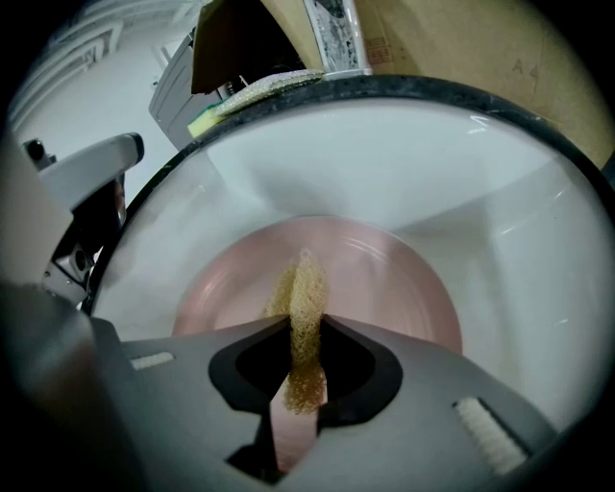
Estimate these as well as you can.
How far does the surface at (x=377, y=230) sit from the surface at (x=262, y=156) (m)? 0.154 m.
The surface at (x=214, y=252) is how far from the surface at (x=431, y=216) (m)? 0.264 m.
From where the camera stands, is the surface at (x=300, y=195) or the surface at (x=431, y=216) closer? The surface at (x=431, y=216).
